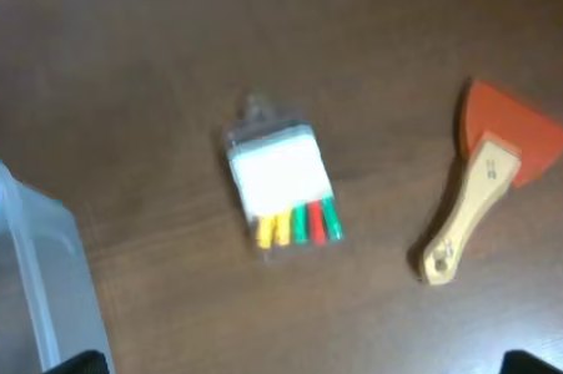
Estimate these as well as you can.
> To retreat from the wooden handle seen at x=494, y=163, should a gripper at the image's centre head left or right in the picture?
Left
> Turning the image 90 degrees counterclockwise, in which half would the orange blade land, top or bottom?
Top
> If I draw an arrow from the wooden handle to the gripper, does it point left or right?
Left
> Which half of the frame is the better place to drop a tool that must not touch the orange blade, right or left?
Left
